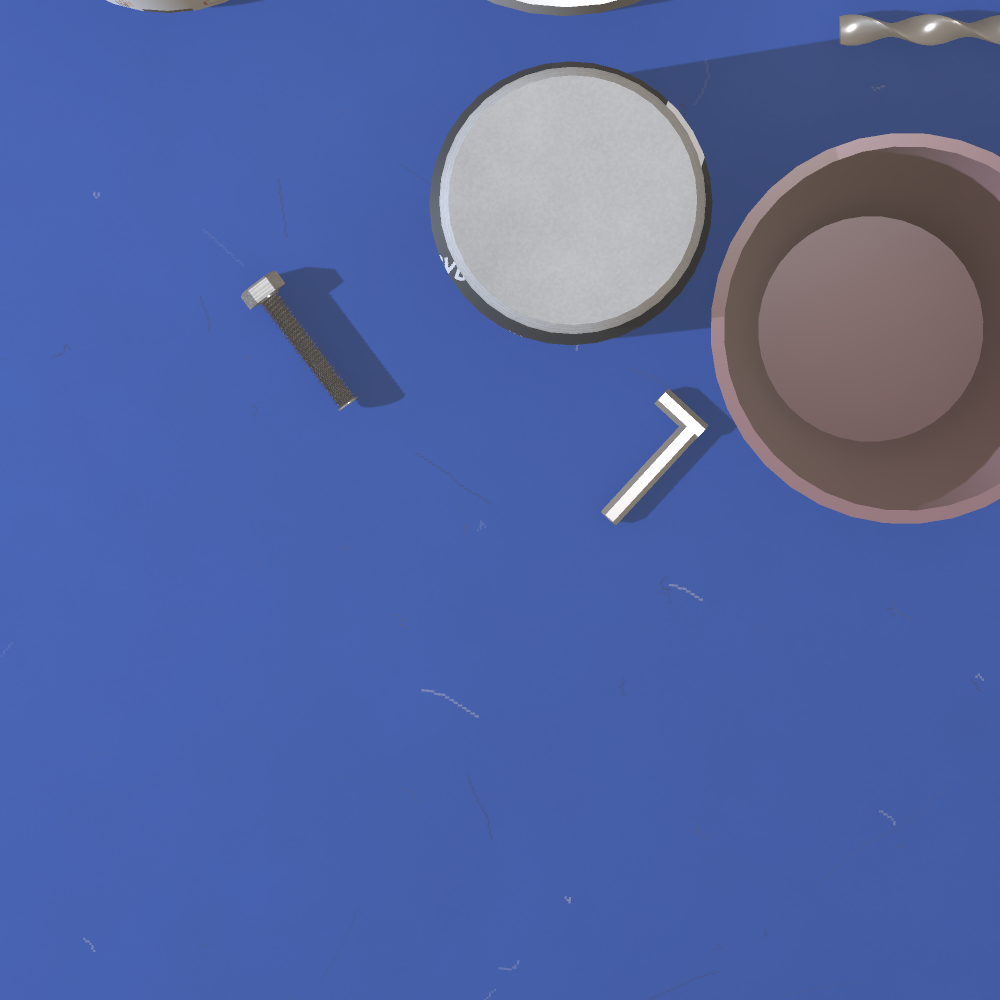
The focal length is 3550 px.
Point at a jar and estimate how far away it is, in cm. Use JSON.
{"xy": [570, 203], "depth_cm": 77.8}
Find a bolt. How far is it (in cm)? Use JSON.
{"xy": [296, 335], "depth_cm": 86.7}
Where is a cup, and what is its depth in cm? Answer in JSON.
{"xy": [870, 328], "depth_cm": 87.0}
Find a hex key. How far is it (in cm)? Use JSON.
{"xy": [660, 457], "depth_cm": 87.2}
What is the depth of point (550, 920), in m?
0.88
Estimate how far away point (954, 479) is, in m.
0.82
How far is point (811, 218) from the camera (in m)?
0.85
